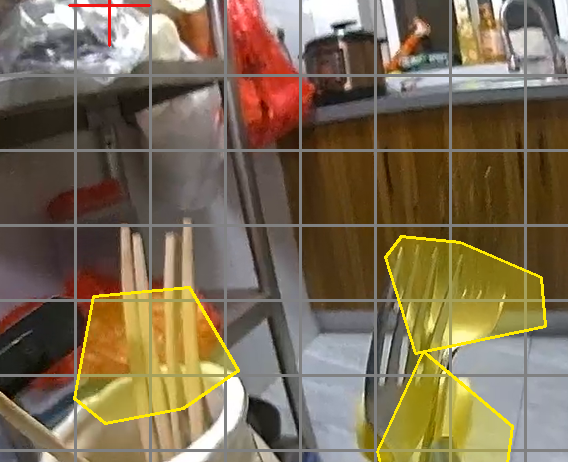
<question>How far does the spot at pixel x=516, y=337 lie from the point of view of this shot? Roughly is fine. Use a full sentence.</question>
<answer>Measured from the camera, the spot at pixel x=516, y=337 is 5 feet away.</answer>
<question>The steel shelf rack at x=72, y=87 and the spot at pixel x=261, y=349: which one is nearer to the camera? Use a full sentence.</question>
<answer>For the steel shelf rack at x=72, y=87 versus the spot at pixel x=261, y=349, closer to the camera is the steel shelf rack at x=72, y=87.</answer>
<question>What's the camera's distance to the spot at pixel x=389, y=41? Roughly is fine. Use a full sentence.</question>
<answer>The estimated depth of the spot at pixel x=389, y=41 from the camera is 7 feet.</answer>
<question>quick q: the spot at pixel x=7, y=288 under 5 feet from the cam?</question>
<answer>Yes.</answer>
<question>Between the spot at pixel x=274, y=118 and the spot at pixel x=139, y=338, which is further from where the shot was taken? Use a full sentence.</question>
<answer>Of the spot at pixel x=139, y=338 and the spot at pixel x=274, y=118, the one farther from the camera is the spot at pixel x=274, y=118.</answer>
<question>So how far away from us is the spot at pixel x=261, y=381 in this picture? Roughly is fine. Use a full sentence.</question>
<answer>The spot at pixel x=261, y=381 appears at a camera distance of 5 feet.</answer>
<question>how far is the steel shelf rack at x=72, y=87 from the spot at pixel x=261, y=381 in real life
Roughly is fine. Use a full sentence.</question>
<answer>A string stretched from the spot at pixel x=261, y=381 to the steel shelf rack at x=72, y=87 would measure 4 feet.</answer>
